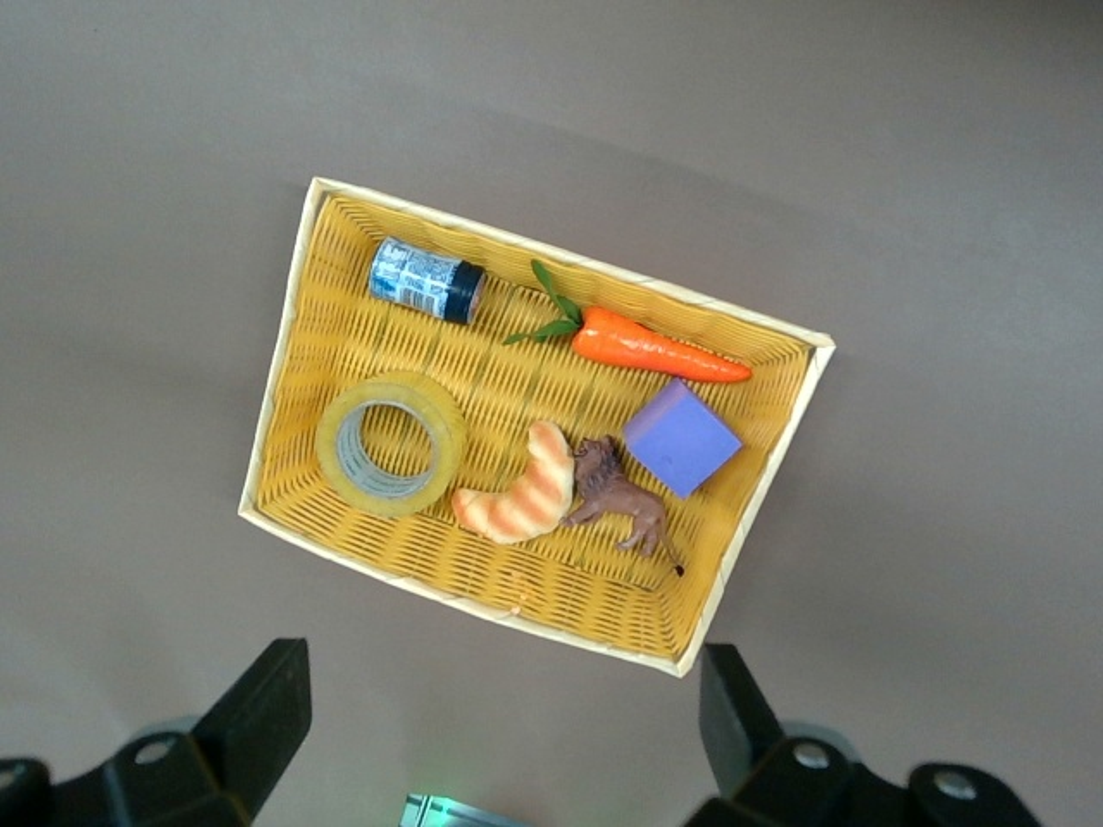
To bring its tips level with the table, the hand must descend 40.6 cm.
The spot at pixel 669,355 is 2.8 cm above the table.
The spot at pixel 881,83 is 0.0 cm above the table.
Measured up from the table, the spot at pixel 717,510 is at 3.1 cm.
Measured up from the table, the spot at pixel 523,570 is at 2.2 cm.
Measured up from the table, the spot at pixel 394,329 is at 0.0 cm.
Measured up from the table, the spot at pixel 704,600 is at 6.3 cm.
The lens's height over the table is 55.2 cm.
